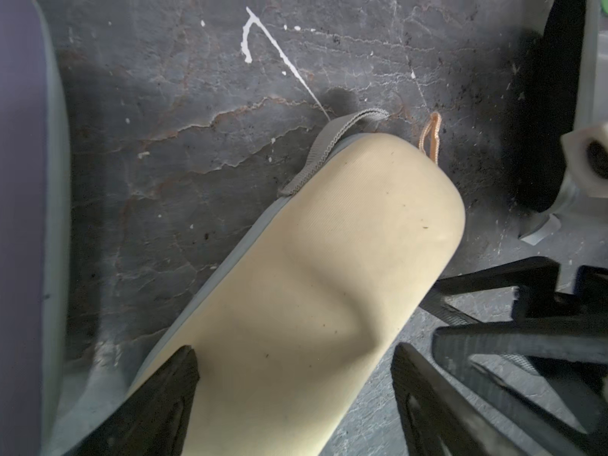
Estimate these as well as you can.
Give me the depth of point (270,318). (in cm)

10

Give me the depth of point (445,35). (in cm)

19

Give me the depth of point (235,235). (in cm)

13

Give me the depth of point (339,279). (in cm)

10

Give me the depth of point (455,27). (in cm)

19

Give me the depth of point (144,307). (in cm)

12

